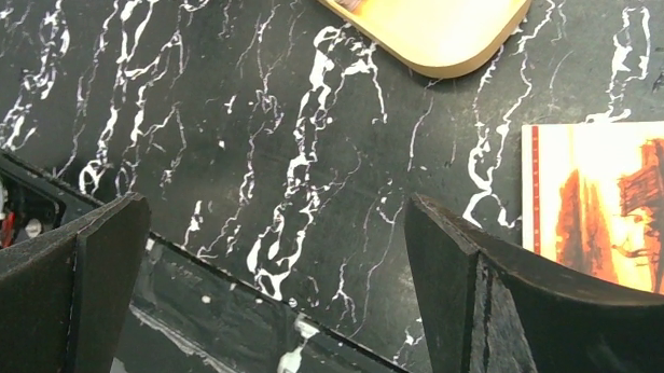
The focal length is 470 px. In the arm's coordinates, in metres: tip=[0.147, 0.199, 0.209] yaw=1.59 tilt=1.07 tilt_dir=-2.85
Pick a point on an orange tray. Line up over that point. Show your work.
Orange tray: at (444, 4)
Where the gripper would land: (408, 207)
Error right in the picture ≈ 0.033 m
Error up in the picture ≈ 0.140 m
Picture right, in the arm's axes = (cos(yaw), sin(yaw)) = (cos(1.59), sin(1.59)) = (-0.019, 1.000)
Picture up, in the arm's axes = (-sin(yaw), cos(yaw)) = (-1.000, -0.019)
Move = error right × picture right + error up × picture up = 0.033 × (-0.019, 1.000) + 0.140 × (-1.000, -0.019) = (-0.141, 0.030) m
Goal = tip + move = (0.147, 0.199) + (-0.141, 0.030) = (0.006, 0.229) m
Distance to move = √((-0.141)² + 0.030²) = 0.144 m
Lined up already (within 0.02 m)? 0.144 ≥ 0.02, so no
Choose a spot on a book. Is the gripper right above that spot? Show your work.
Book: at (638, 188)
Where the gripper would land: (408, 207)
Error right in the picture ≈ 0.132 m
Error up in the picture ≈ 0.008 m
Picture right, in the arm's axes = (cos(yaw), sin(yaw)) = (cos(1.59), sin(1.59)) = (-0.019, 1.000)
Picture up, in the arm's axes = (-sin(yaw), cos(yaw)) = (-1.000, -0.019)
Move = error right × picture right + error up × picture up = 0.132 × (-0.019, 1.000) + 0.008 × (-1.000, -0.019) = (-0.011, 0.132) m
Goal = tip + move = (0.147, 0.199) + (-0.011, 0.132) = (0.136, 0.331) m
Distance to move = √((-0.011)² + 0.132²) = 0.132 m
Lined up (within 0.02 m)? 0.132 ≥ 0.02, so no
